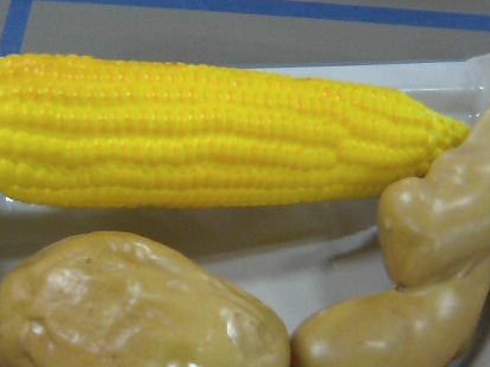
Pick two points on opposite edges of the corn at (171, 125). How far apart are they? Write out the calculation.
True size ≈ 4.4 cm
Edges: (168, 205), (175, 63)
Size in the image = √((175 − 168)² + (205 − 63)²) = 142 px
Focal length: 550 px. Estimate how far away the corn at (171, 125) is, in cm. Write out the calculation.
Depth = focal length × true size / size in the image = 550 × 4.4 / 142 = 17.0 cm
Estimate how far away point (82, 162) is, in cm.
16.0
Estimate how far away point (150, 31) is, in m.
0.248
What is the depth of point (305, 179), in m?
0.174
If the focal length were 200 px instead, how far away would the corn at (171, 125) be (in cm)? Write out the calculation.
Depth = focal length × true size / size in the image = 200 × 4.4 / 142 = 6.2 cm
